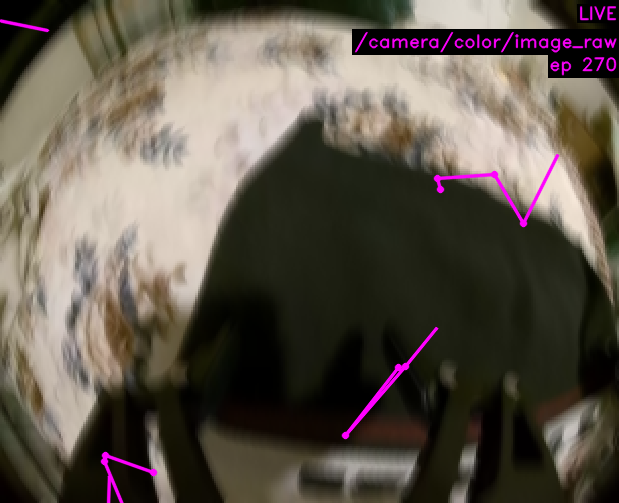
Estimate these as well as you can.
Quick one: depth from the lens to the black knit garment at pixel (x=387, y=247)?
174 millimetres
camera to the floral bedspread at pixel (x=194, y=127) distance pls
234 millimetres
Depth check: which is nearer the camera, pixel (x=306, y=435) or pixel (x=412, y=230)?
pixel (x=306, y=435)
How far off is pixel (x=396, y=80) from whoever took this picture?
294 millimetres
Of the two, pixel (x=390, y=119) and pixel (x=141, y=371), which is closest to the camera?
pixel (x=141, y=371)
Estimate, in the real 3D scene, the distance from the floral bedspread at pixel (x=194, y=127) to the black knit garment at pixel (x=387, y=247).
264 millimetres
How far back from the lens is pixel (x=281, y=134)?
228 millimetres
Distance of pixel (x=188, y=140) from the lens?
227 millimetres
